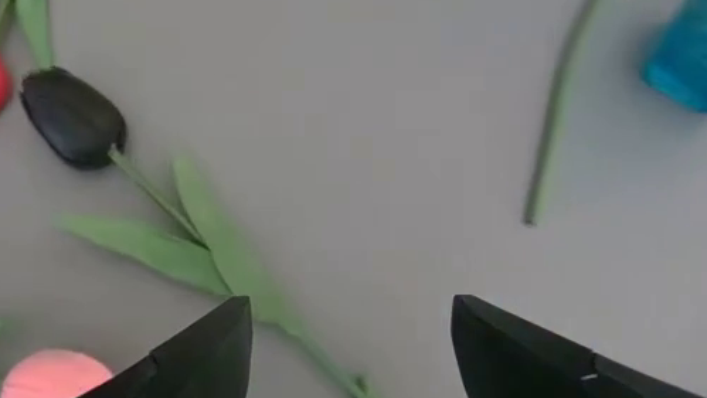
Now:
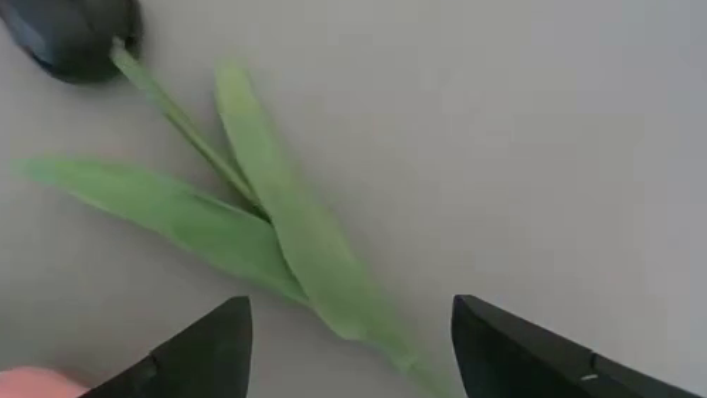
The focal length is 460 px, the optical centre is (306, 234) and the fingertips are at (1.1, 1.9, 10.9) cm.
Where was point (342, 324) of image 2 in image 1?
[260, 311]
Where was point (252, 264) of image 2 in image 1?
[197, 274]
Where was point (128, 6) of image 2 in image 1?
[121, 125]
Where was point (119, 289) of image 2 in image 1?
[110, 298]
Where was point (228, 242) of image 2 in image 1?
[182, 262]
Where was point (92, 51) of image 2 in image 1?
[98, 151]
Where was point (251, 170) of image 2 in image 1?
[195, 217]
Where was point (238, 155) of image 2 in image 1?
[187, 208]
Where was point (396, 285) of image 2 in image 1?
[298, 289]
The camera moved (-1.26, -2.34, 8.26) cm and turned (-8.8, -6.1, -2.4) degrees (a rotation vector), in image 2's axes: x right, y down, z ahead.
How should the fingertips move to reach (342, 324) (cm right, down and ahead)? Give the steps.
Same point in image 1: (260, 311)
Lens distortion: small
Without the rotation = (260, 311) rotated by (8.8, 6.1, 2.4) degrees = (308, 238)
Shift in y = 238 - 324 = -86 px
Pixels from centre = 238 - 234 = 4 px
Depth = (focal length * move down - pixels from centre * move ahead) / shift = (460 * (-2.34) - 4 * 8.26) / (-86) = (-1076.4 - 33.04) / (-86) = -1109.44 / (-86) = 12.9 cm
Right of the camera = (x - centre x) * depth / focal length = (342 - 306) * 12.9 / 460 = 1.0 cm
Down from the camera = (y - centre y) * depth / focal length = (324 - 234) * 12.9 / 460 = 2.5 cm
From the fingertips = (right, down, depth) - fingertips = (1.0, 2.5, 12.9) - (1.1, 1.9, 10.9) = (-0.1, 0.6, 2.0) cm
Between the fingers? no
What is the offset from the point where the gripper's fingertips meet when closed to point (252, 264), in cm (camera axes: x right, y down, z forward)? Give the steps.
Same point in image 1: (197, 274)
Lens distortion: small
Without the rotation = (197, 274) rotated by (8.8, 6.1, 2.4) degrees = (248, 200)
Shift in y = 200 - 264 = -64 px
Pixels from centre = 200 - 234 = -34 px
Depth = (focal length * move down - pixels from centre * move ahead) / shift = (460 * (-2.34) - (-34) * 8.26) / (-64) = (-1076.4 - (-280.84)) / (-64) = -795.56 / (-64) = 12.4 cm
Right of the camera = (x - centre x) * depth / focal length = (252 - 306) * 12.4 / 460 = -1.5 cm
Down from the camera = (y - centre y) * depth / focal length = (264 - 234) * 12.4 / 460 = 0.8 cm
From the fingertips = (right, down, depth) - fingertips = (-1.5, 0.8, 12.4) - (1.1, 1.9, 10.9) = (-2.6, -1.1, 1.5) cm
Between the fingers? no
